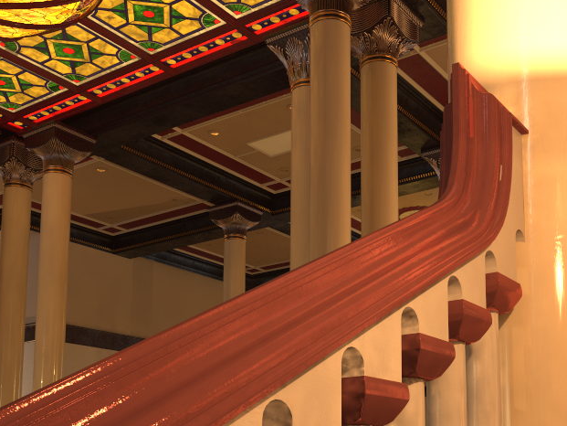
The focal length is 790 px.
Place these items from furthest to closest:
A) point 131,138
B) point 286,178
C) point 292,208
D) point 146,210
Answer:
1. point 146,210
2. point 286,178
3. point 131,138
4. point 292,208

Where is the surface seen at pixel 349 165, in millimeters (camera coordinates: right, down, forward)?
(555, -395, 6940)

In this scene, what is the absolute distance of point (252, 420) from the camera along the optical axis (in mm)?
688

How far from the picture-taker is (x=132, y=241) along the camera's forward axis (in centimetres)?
1582

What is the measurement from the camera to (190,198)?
14.0 metres

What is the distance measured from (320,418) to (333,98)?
6372mm

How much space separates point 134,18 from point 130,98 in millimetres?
1706

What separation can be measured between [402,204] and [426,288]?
1326cm

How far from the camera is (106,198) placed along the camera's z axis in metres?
14.1

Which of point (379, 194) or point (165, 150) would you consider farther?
point (165, 150)

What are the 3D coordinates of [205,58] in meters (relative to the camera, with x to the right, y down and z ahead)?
(-0.88, -1.68, 9.63)

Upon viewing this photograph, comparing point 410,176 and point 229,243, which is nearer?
point 410,176

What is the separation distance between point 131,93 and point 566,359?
380 inches

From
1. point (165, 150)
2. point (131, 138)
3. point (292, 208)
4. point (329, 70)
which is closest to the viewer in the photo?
point (329, 70)

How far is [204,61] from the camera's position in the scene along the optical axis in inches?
380

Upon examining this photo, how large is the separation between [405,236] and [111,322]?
15210 mm

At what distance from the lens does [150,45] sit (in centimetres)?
944

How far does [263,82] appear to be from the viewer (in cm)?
955

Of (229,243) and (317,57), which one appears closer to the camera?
(317,57)

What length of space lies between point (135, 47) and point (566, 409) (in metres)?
8.76

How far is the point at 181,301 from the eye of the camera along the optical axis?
17355mm

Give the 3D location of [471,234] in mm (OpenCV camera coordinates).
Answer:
(274, 29, 1159)

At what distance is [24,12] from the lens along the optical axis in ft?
26.5
